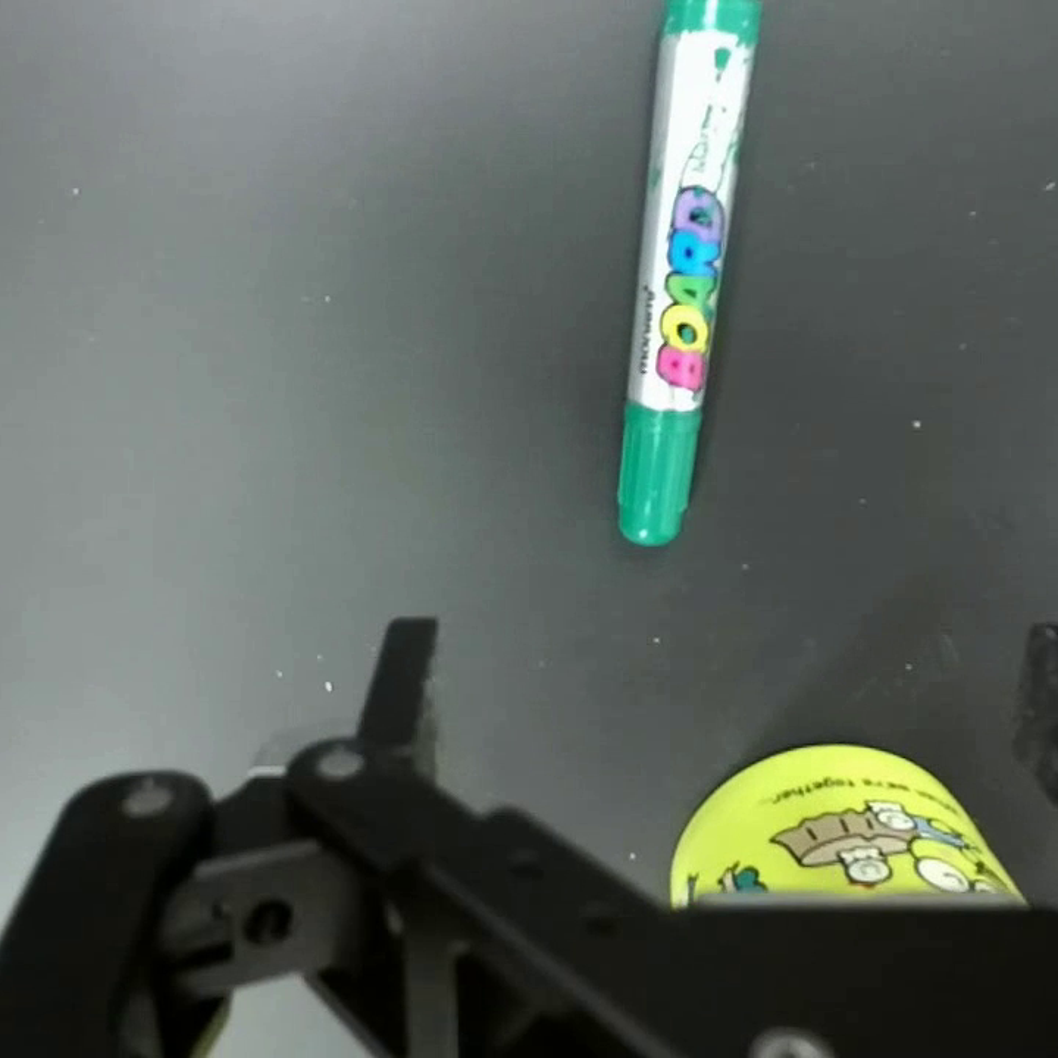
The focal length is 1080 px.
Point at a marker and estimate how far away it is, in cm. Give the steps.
Pixel: (682, 193)
Endpoints: (640, 264), (721, 275)
Size in pixels = √((721 - 640)² + (275 - 264)²) = 82 px
Physical size ≈ 1.7 cm
Depth = focal length · physical size / size in pixels = 1080 · 1.7 / 82 = 22.4 cm
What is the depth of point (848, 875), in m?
0.237
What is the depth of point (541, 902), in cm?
8.7
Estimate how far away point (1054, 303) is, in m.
0.248
